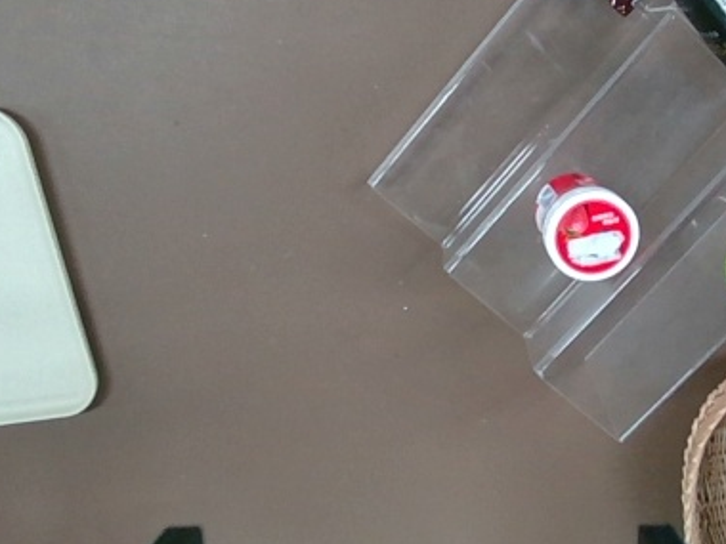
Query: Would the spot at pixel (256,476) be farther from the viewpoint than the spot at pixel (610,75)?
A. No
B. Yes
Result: B
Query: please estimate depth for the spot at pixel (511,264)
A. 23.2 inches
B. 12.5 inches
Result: A
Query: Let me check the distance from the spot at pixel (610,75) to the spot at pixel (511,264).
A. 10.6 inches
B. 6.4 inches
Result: B
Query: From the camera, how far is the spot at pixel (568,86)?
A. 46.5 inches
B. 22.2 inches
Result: B
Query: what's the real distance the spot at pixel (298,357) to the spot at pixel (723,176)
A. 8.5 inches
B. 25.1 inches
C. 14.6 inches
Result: C
